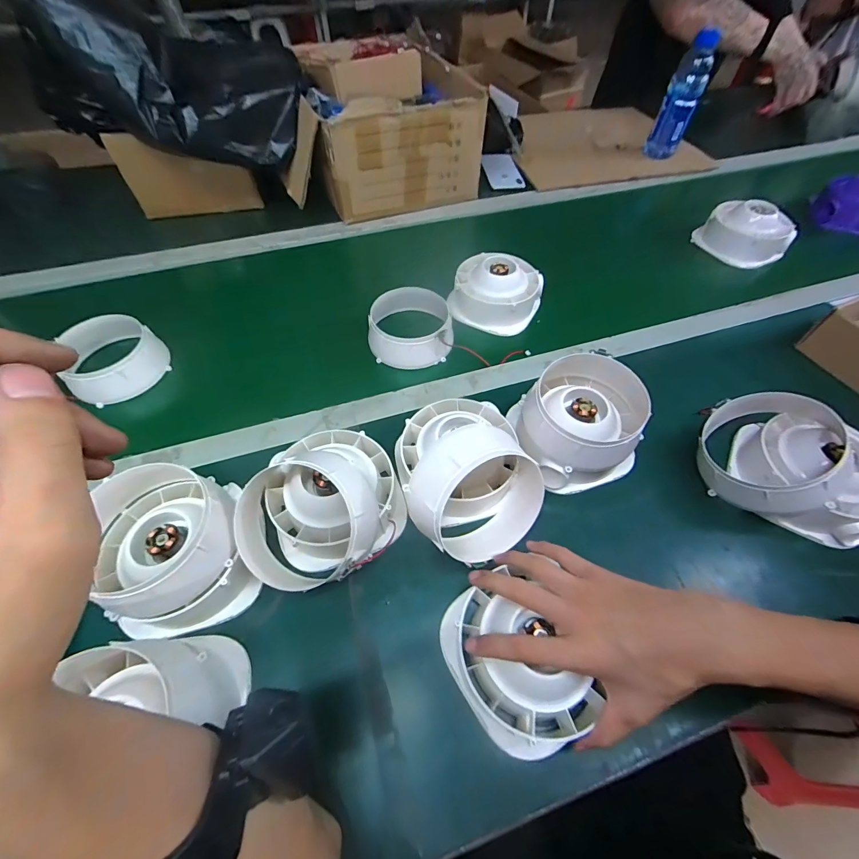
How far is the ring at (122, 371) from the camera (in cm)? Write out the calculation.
Opposite edges: (64, 371), (170, 371)
Actual span ≈ 14.8 cm
Span in the image = 170 - 64 = 106 px
Focal length ≈ 390 px
Depth = focal length * actual span / span in the image = 390 * 14.8 / 106 = 54.5 cm
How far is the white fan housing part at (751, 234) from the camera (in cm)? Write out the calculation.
Opposite edges: (691, 233), (797, 233)
Actual span ≈ 19.7 cm
Span in the image = 797 - 691 = 106 px
Depth = focal length * actual span / span in the image = 390 * 19.7 / 106 = 72.5 cm
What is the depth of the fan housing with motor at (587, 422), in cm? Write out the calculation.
Opposite edges: (527, 454), (645, 385)
Actual span ≈ 15.7 cm
Span in the image = sqrt((645 - 527)^2 + (454 - 385)^2) = 137 px
Depth = focal length * actual span / span in the image = 390 * 15.7 / 137 = 44.7 cm
